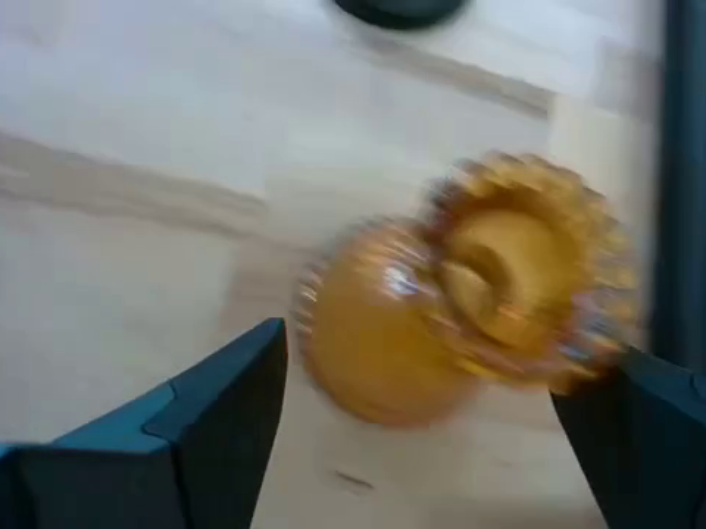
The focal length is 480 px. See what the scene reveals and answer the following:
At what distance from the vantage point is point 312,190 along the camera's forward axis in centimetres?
16.9

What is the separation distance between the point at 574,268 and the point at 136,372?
0.130 metres

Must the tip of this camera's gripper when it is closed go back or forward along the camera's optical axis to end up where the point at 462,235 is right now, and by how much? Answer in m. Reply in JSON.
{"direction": "back", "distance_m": 0.029}

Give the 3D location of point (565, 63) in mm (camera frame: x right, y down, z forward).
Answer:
(89, -85, 195)

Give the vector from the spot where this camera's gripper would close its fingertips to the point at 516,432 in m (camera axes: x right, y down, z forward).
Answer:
(0.040, 0.040, 0.053)

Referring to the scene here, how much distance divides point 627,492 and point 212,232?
0.440ft

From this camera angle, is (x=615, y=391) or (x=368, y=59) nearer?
(x=615, y=391)

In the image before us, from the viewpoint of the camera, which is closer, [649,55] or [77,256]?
[77,256]

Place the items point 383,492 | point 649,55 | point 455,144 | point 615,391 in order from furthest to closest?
point 649,55 → point 455,144 → point 383,492 → point 615,391

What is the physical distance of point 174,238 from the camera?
6.28 inches

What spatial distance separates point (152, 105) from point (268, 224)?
5.8cm

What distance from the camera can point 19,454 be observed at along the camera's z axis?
37mm

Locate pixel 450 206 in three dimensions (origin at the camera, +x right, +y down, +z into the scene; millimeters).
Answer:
(16, -9, 77)

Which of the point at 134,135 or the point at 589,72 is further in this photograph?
the point at 589,72

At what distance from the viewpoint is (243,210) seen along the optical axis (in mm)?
165

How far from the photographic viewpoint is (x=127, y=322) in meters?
0.153

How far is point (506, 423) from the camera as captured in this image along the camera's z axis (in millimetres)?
161

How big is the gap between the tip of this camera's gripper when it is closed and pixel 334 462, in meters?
0.066

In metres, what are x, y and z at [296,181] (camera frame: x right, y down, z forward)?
(-0.020, -0.029, 0.169)

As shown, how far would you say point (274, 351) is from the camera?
0.094m

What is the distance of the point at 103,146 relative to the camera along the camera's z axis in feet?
0.534

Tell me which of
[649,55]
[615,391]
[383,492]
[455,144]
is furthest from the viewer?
[649,55]

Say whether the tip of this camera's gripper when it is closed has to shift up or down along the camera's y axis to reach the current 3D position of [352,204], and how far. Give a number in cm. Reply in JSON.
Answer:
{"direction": "up", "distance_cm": 3.9}

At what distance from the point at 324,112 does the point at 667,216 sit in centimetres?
13.8

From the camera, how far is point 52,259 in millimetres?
153

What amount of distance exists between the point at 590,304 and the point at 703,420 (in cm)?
2.1

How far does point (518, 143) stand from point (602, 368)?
5.00 inches
